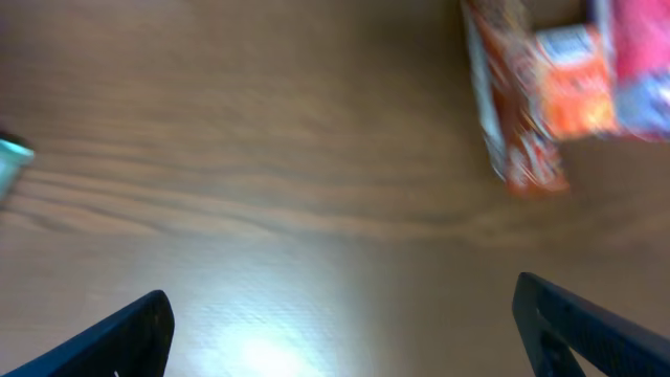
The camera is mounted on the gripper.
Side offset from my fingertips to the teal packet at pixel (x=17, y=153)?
24.6 centimetres left
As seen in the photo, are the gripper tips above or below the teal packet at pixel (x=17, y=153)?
below
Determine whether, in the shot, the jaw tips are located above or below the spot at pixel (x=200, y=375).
above
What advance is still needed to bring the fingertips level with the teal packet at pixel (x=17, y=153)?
17.5 centimetres
